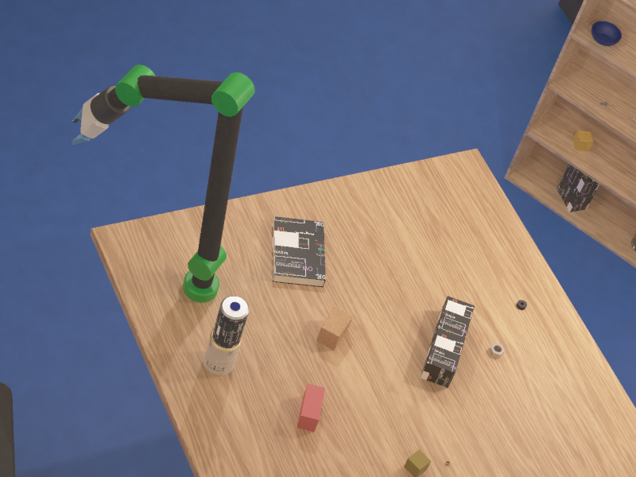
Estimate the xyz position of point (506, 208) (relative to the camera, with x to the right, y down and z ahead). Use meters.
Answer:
(0.500, -0.079, 4.404)

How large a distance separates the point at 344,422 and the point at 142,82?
0.92 metres

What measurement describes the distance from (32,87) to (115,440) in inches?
54.17

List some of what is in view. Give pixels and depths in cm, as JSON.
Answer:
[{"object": "nut", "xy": [498, 348], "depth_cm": 409.4}, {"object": "box", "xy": [334, 328], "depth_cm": 396.4}]

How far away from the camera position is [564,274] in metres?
5.46

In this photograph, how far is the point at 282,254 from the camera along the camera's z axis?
411.1cm

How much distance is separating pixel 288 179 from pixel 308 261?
1378 millimetres

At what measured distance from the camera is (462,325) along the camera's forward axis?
4.04m

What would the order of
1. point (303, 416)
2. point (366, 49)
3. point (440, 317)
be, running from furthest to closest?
point (366, 49) > point (440, 317) > point (303, 416)

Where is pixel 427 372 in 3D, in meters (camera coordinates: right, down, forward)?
(0.263, 0.322, 3.974)

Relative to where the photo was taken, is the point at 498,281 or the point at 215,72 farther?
the point at 215,72

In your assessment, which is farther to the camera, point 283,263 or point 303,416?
point 283,263

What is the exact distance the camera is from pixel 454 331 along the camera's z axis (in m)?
4.02

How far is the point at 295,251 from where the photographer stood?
4126mm

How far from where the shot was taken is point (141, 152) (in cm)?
541.0

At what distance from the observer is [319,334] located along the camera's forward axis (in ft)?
13.06

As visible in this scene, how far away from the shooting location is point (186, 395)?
3.83 meters

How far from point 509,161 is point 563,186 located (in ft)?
0.70
